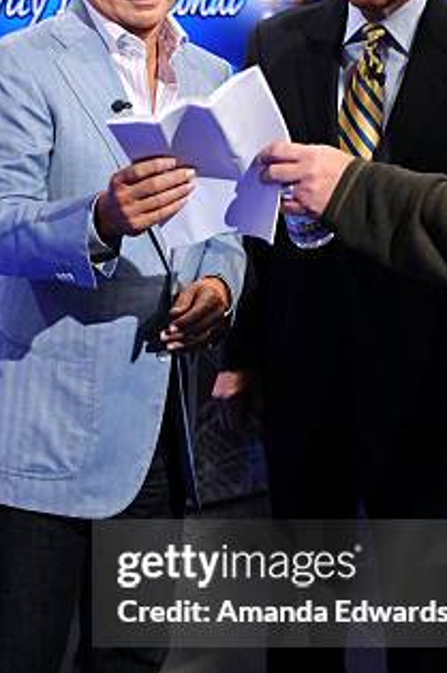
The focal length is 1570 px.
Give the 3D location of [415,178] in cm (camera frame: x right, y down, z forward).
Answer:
(22, -18, 179)

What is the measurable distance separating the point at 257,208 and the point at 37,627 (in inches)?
25.9

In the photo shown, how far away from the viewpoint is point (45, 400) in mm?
2049

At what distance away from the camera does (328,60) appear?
2441 millimetres

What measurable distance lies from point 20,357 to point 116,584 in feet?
1.20

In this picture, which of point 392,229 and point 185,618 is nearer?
point 392,229

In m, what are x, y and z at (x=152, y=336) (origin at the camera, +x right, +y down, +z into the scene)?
(-0.09, 0.00, 2.08)

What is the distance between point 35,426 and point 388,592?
3.63 feet

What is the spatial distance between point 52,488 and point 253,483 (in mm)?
2213

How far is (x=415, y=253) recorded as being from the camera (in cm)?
176

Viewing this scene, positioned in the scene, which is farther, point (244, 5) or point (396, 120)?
point (244, 5)

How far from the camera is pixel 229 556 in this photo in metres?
3.91

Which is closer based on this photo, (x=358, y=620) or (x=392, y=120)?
(x=392, y=120)

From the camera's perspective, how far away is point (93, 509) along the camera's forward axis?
2.07 m

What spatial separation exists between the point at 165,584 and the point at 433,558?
57 cm

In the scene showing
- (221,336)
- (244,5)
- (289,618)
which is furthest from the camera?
(244,5)

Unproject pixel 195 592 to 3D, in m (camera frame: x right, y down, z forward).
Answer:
(-0.07, 0.62, 3.76)

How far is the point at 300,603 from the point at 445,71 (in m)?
1.14

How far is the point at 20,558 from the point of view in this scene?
2086 mm

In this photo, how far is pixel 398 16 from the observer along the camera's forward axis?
2.39m

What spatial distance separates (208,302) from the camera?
2.08 meters

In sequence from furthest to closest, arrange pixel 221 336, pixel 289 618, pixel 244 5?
pixel 244 5 → pixel 289 618 → pixel 221 336

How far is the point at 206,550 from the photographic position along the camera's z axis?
3.97 metres
